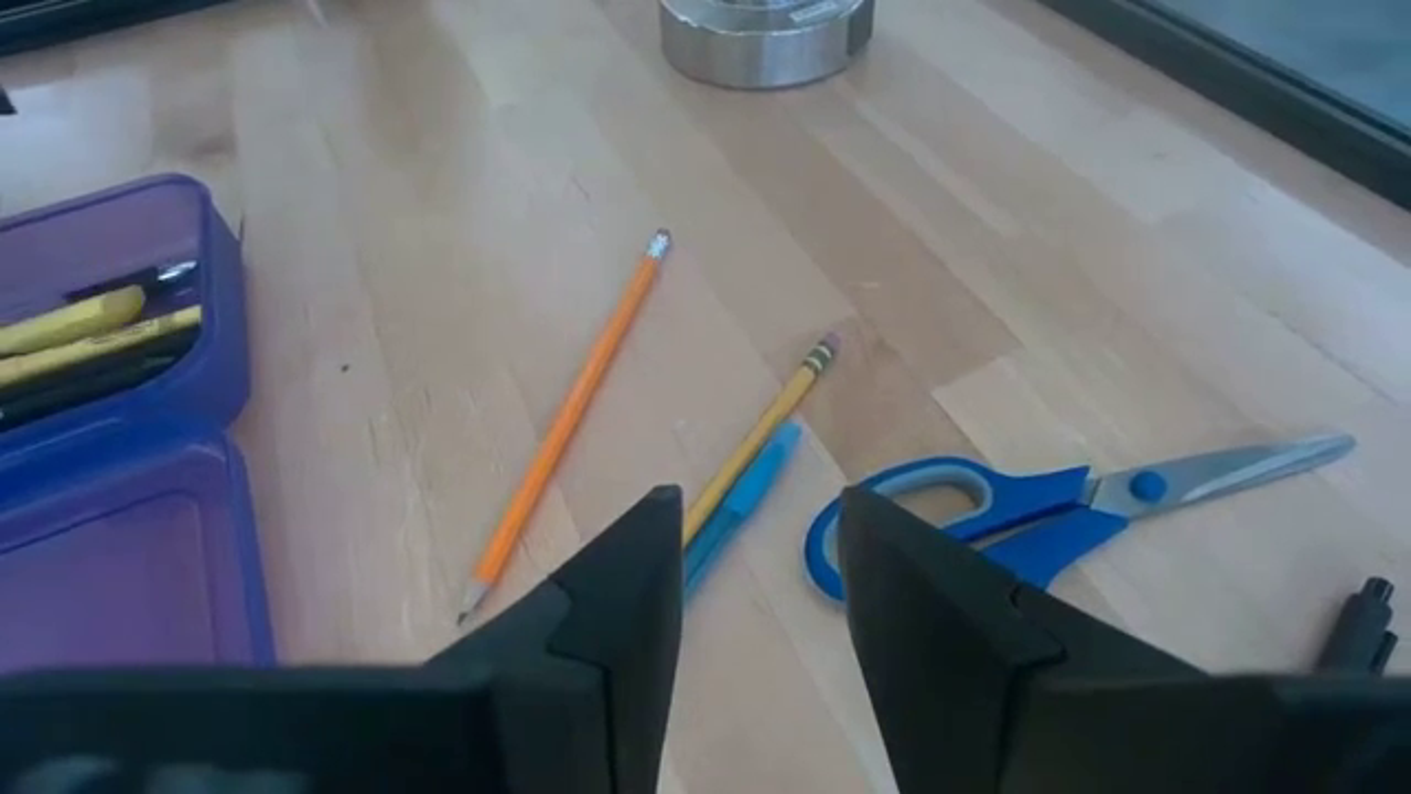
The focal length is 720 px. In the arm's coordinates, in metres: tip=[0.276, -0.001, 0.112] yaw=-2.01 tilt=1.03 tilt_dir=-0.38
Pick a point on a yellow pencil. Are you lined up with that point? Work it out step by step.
Yellow pencil: at (821, 356)
Going straight down, the gripper lands at: (789, 720)
Gap right in the picture ≈ 0.022 m
Gap up in the picture ≈ 0.131 m
Picture right, in the arm's axes = (cos(yaw), sin(yaw)) = (cos(-2.01), sin(-2.01)) = (-0.425, -0.905)
Picture up, in the arm's axes = (-sin(yaw), cos(yaw)) = (0.905, -0.425)
Move = gap right × picture right + gap up × picture up = 0.022 × (-0.425, -0.905) + 0.131 × (0.905, -0.425) = (0.109, -0.076) m
Target = tip + move = (0.276, -0.001) + (0.109, -0.076) = (0.385, -0.077) m
Distance to move = √(0.109² + (-0.076)²) = 0.133 m
Lined up (within 0.02 m)? 0.133 ≥ 0.02, so no
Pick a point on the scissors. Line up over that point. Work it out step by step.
Scissors: at (1065, 508)
Going straight down, the gripper lands at: (789, 720)
Gap right in the picture ≈ 0.091 m
Gap up in the picture ≈ 0.059 m
Picture right, in the arm's axes = (cos(yaw), sin(yaw)) = (cos(-2.01), sin(-2.01)) = (-0.425, -0.905)
Picture up, in the arm's axes = (-sin(yaw), cos(yaw)) = (0.905, -0.425)
Move = gap right × picture right + gap up × picture up = 0.091 × (-0.425, -0.905) + 0.059 × (0.905, -0.425) = (0.015, -0.107) m
Target = tip + move = (0.276, -0.001) + (0.015, -0.107) = (0.291, -0.108) m
Distance to move = √(0.015² + (-0.107)²) = 0.108 m
Already lined up (within 0.02 m)? 0.108 ≥ 0.02, so no
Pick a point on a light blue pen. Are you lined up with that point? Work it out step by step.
Light blue pen: at (746, 495)
Going straight down, the gripper lands at: (789, 720)
Gap right in the picture ≈ -0.009 m
Gap up in the picture ≈ 0.069 m
Picture right, in the arm's axes = (cos(yaw), sin(yaw)) = (cos(-2.01), sin(-2.01)) = (-0.425, -0.905)
Picture up, in the arm's axes = (-sin(yaw), cos(yaw)) = (0.905, -0.425)
Move = gap right × picture right + gap up × picture up = -0.009 × (-0.425, -0.905) + 0.069 × (0.905, -0.425) = (0.066, -0.021) m
Target = tip + move = (0.276, -0.001) + (0.066, -0.021) = (0.342, -0.022) m
Distance to move = √(0.066² + (-0.021)²) = 0.069 m
Lined up (within 0.02 m)? 0.069 ≥ 0.02, so no
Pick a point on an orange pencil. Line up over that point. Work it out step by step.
Orange pencil: at (600, 356)
Going straight down, the gripper lands at: (789, 720)
Gap right in the picture ≈ -0.064 m
Gap up in the picture ≈ 0.134 m
Picture right, in the arm's axes = (cos(yaw), sin(yaw)) = (cos(-2.01), sin(-2.01)) = (-0.425, -0.905)
Picture up, in the arm's axes = (-sin(yaw), cos(yaw)) = (0.905, -0.425)
Move = gap right × picture right + gap up × picture up = -0.064 × (-0.425, -0.905) + 0.134 × (0.905, -0.425) = (0.148, 0.001) m
Target = tip + move = (0.276, -0.001) + (0.148, 0.001) = (0.424, 0.000) m
Distance to move = √(0.148² + 0.001²) = 0.148 m
Already lined up (within 0.02 m)? 0.148 ≥ 0.02, so no
